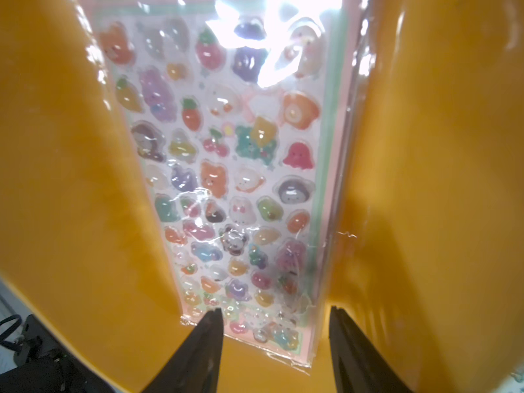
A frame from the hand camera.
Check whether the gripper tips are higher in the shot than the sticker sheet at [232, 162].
no
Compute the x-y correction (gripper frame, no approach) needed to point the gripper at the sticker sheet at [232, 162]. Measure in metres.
left 0.019 meters, then up 0.058 meters
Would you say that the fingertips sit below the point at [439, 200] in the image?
yes
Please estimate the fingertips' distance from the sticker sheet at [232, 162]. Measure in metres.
roughly 0.066 meters
